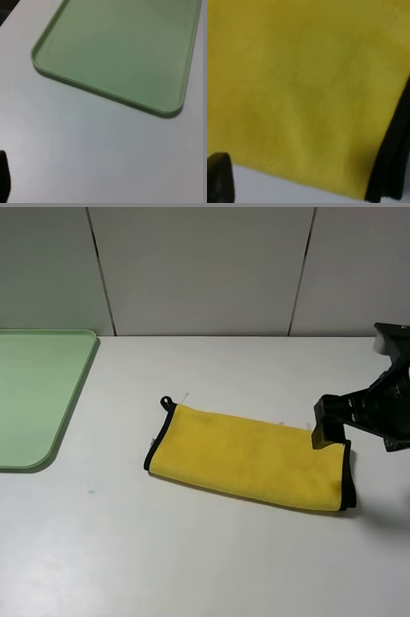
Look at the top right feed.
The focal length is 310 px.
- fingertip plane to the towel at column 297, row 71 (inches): 3
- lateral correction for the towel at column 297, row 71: left
